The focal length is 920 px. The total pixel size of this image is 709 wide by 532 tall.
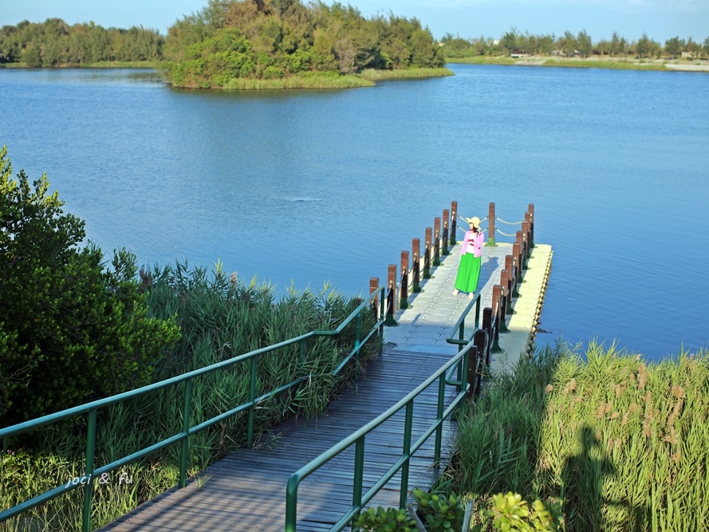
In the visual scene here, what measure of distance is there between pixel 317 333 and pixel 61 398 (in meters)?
2.57

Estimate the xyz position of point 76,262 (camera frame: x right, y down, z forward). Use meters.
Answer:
(-2.46, -0.04, 8.12)

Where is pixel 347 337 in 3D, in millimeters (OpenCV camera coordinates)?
(-84, 842, 10781)

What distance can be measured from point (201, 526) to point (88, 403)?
44.0 inches

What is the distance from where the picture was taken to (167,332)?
8193 mm

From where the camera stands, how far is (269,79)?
79.2 m

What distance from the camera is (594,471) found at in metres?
7.12

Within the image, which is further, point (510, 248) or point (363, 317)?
point (510, 248)

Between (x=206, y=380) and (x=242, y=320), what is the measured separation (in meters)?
2.07

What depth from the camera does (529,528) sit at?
4761 millimetres

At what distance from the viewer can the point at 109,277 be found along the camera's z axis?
28.2 feet

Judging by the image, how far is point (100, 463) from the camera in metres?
7.38

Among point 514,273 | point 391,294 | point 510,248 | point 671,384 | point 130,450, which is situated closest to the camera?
point 130,450

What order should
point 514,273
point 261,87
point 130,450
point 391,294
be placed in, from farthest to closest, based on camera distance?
point 261,87
point 514,273
point 391,294
point 130,450

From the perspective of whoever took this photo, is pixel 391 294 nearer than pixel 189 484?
No

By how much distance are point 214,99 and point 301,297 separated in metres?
57.7

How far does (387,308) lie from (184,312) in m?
5.29

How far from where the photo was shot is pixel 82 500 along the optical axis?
21.1 feet

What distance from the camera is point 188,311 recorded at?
420 inches

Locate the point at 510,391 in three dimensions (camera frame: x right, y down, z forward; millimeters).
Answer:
(1601, 1289, 9488)

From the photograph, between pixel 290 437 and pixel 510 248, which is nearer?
pixel 290 437

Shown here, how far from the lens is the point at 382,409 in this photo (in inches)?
364

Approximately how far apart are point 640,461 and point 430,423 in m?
2.07
